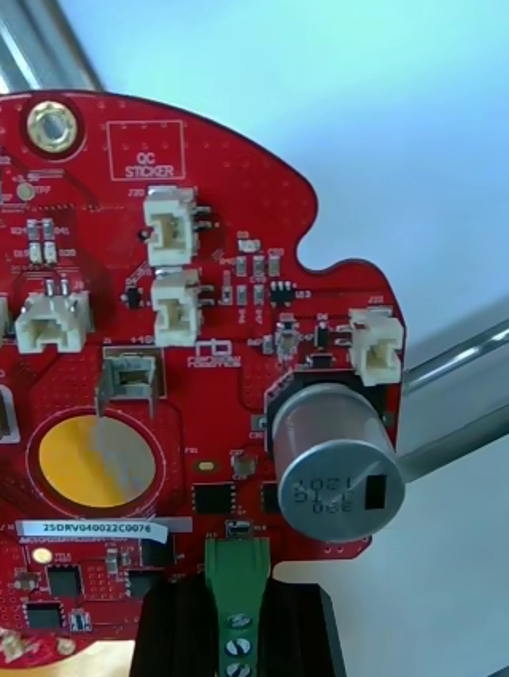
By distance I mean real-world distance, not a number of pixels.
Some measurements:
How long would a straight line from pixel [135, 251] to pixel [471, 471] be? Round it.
Roughly 21 cm.
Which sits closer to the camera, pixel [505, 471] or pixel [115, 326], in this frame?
Pixel [115, 326].
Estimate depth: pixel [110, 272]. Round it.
Roughly 9 cm.
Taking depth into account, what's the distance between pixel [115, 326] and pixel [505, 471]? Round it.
Roughly 21 cm.
